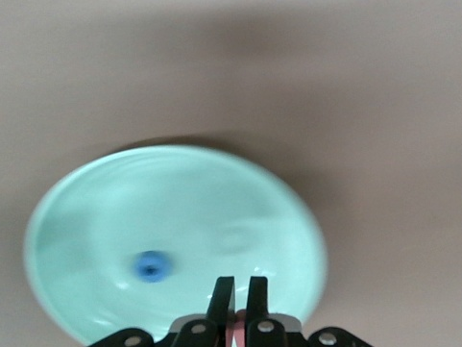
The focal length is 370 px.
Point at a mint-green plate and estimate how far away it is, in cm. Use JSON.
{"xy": [217, 215], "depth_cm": 25.8}
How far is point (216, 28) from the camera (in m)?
0.212
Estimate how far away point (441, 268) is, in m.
0.299
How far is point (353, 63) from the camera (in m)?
0.225
